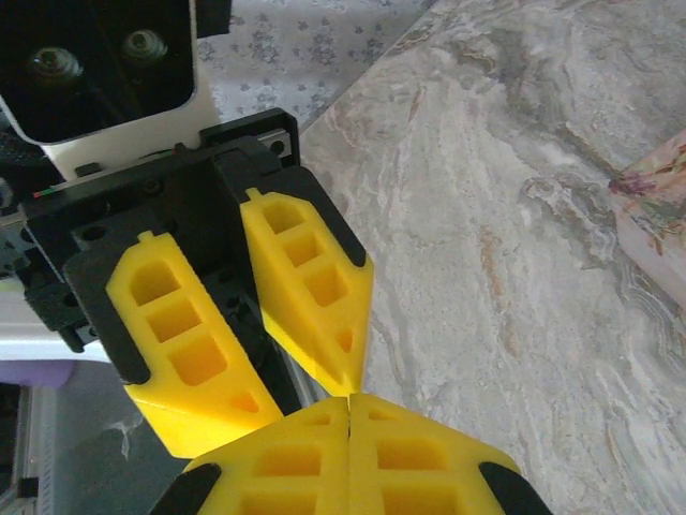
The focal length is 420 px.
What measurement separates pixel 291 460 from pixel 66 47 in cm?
9.6

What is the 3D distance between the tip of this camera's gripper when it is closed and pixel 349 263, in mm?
42

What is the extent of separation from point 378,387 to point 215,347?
31.8cm

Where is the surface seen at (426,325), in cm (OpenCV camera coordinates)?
(7.6, 6.3, 39.3)

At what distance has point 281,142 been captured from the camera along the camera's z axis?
15.8 centimetres

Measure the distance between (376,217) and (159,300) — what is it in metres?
0.385

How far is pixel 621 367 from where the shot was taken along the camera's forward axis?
297mm

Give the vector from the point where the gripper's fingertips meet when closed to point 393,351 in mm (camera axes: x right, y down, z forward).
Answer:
(46, 54, 308)

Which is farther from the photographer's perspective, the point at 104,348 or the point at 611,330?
the point at 611,330

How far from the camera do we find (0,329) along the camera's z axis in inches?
12.74

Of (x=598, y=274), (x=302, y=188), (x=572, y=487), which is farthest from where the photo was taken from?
(x=598, y=274)

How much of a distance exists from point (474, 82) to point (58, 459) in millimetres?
813

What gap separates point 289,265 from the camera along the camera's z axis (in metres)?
0.115

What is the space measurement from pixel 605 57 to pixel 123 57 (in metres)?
0.441

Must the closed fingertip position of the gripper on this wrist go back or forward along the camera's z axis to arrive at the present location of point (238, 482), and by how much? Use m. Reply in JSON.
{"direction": "back", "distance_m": 0.033}

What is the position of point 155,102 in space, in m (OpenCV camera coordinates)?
(-0.052, -0.043, 0.114)

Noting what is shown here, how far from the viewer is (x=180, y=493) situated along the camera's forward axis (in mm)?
57

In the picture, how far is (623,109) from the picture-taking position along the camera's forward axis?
0.363m

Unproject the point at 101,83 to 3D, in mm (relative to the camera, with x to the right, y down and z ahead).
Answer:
(-59, -42, 100)

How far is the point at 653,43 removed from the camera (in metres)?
0.370

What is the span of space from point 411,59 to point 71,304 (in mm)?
520

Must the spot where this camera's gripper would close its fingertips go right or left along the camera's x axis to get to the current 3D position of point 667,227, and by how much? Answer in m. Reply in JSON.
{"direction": "right", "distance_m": 0.184}

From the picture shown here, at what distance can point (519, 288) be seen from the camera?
1.172 feet

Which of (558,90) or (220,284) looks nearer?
(220,284)

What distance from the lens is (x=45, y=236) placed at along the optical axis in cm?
11.3

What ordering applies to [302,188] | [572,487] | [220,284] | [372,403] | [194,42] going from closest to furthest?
[372,403] < [194,42] < [302,188] < [220,284] < [572,487]

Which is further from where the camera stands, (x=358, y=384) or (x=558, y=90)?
(x=558, y=90)
